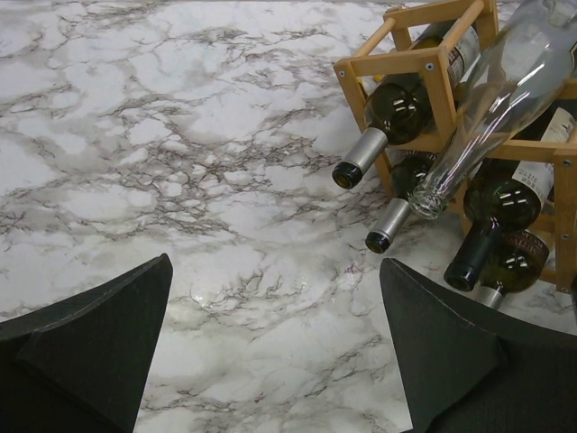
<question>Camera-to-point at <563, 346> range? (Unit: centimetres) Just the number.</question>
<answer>5.1</answer>
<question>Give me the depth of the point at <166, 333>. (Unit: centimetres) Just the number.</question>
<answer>42.8</answer>
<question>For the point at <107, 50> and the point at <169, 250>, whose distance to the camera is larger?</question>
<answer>point at <107, 50></answer>
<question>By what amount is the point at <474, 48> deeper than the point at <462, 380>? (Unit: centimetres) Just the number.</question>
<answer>31.7</answer>
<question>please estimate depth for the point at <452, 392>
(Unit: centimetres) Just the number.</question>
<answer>8.5</answer>
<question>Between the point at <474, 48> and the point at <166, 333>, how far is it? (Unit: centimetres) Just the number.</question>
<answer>49.2</answer>
